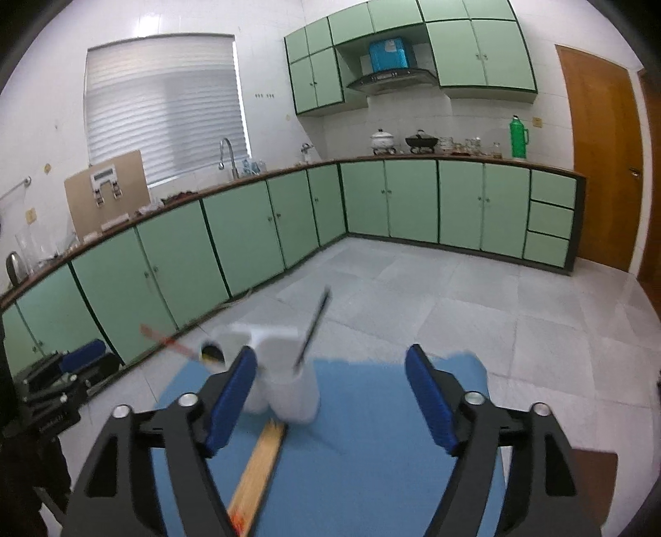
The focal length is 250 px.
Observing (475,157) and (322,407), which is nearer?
(322,407)

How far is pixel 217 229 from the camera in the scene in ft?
4.700

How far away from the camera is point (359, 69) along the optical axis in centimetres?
195.2

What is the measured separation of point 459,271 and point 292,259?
1254 mm

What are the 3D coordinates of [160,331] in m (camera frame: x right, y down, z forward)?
(-1.014, 0.304, 1.250)

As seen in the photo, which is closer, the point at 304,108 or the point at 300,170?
the point at 300,170

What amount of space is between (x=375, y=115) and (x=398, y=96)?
13.50 inches

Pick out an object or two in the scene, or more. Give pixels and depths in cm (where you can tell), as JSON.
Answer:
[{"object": "grey tiled floor", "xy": [475, 298], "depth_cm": 133.1}, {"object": "thin black-handled utensil", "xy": [312, 329]}]

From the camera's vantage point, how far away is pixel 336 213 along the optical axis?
2.329 meters

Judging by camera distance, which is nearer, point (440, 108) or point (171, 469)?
point (171, 469)

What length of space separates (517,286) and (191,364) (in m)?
1.765

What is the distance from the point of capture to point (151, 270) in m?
1.150

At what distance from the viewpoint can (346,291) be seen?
1.617 m

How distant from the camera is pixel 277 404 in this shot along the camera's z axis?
30.2cm

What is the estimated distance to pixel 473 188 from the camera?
5.111ft

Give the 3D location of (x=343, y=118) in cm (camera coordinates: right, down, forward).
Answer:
(14.6, -184.1, 245.6)

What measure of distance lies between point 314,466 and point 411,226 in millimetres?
2067

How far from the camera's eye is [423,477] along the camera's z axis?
8.75 inches
